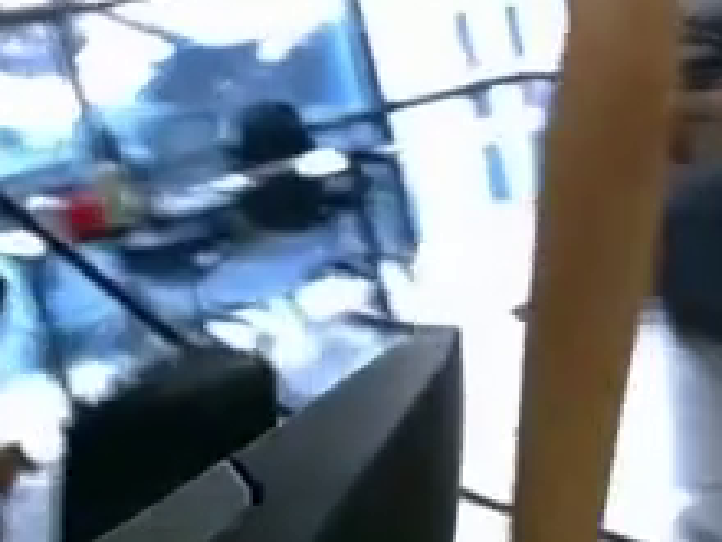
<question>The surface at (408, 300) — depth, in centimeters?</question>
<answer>It's roughly 476.5 cm from the lens.</answer>
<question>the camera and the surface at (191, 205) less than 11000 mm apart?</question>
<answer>Yes</answer>
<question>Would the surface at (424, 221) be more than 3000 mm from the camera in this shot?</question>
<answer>Yes</answer>
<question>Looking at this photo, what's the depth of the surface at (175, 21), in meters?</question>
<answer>Its depth is about 4.556 m.</answer>
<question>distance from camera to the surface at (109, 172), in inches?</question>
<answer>About 178.6 in.</answer>
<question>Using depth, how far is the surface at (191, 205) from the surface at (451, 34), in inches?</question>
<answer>Looks like 53.0 in.</answer>
